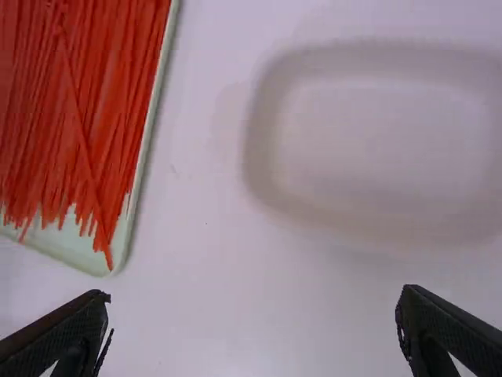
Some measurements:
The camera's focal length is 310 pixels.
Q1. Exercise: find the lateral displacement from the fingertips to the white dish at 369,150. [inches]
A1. right by 3.6

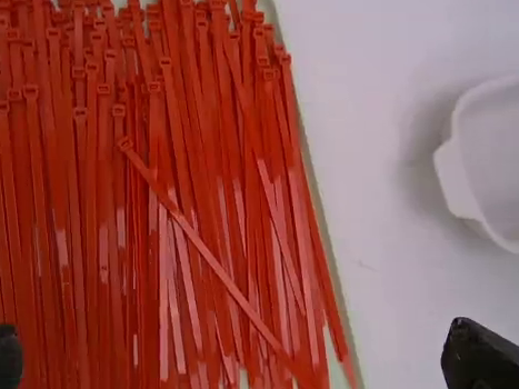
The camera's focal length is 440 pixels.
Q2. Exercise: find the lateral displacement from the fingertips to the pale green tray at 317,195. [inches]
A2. right by 2.6

